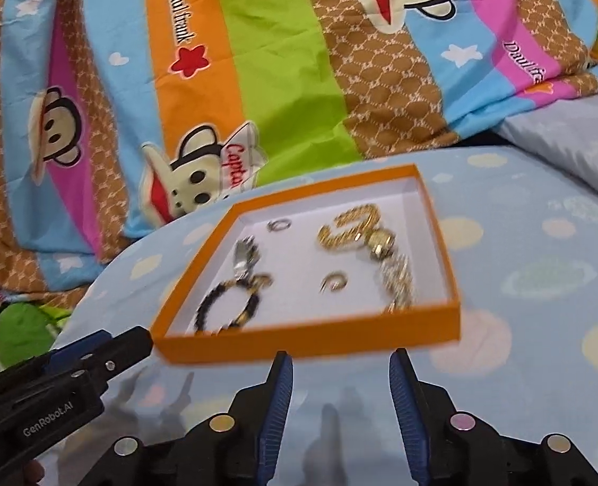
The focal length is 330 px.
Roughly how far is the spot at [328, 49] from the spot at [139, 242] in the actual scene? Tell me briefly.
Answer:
Around 41.7 cm, point to point.
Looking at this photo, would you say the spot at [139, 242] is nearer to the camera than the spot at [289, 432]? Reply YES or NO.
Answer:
NO.
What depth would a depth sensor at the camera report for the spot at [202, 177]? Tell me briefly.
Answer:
Close to 47.7 cm.
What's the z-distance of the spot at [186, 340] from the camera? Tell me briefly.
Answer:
19.8 cm or so.
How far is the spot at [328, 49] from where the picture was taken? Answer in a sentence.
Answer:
It's 44.4 cm away.
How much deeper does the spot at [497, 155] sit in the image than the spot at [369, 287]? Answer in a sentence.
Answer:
The spot at [497, 155] is 12.6 cm farther back.
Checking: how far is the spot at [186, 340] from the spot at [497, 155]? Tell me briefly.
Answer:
Straight line: 39.6 cm.
